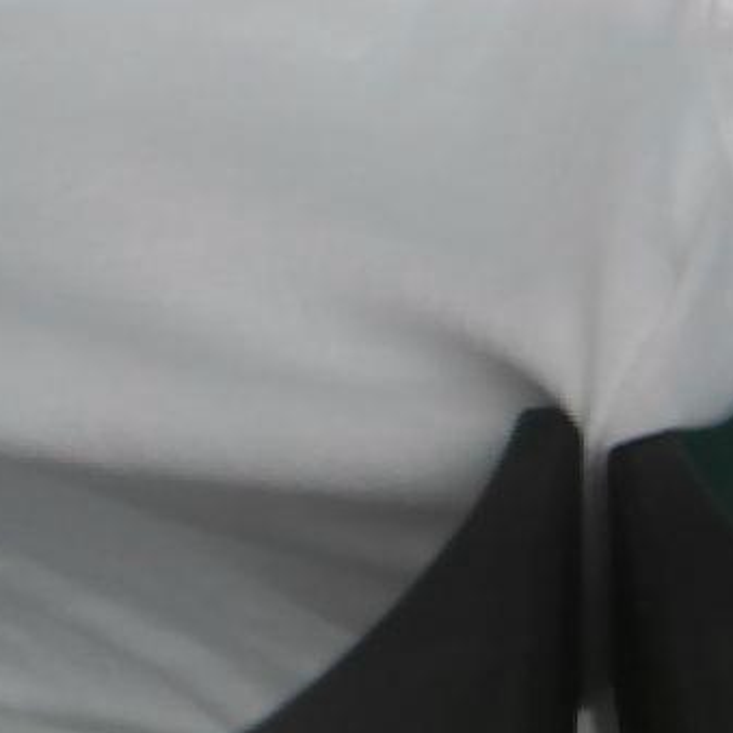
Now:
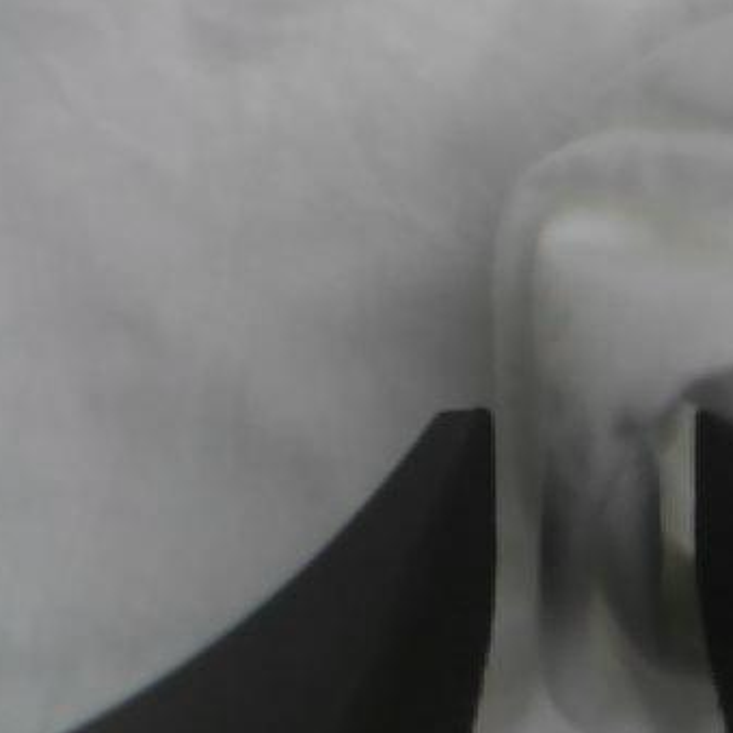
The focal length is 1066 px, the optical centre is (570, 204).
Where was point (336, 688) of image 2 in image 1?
on the gripper
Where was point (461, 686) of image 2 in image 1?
on the gripper
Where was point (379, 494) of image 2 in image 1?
on the gripper
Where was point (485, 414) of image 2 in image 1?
on the gripper
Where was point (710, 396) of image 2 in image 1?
moved
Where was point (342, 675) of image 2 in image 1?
on the gripper
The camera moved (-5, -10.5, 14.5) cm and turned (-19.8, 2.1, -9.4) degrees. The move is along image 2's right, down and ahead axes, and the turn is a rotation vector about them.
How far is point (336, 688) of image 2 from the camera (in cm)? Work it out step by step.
Match in image 1: it moves with the camera, so can't triangulate
Depth by eye ~ 6.9 cm
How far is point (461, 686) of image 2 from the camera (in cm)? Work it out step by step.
Match in image 1: it moves with the camera, so can't triangulate
Depth by eye ~ 10.0 cm
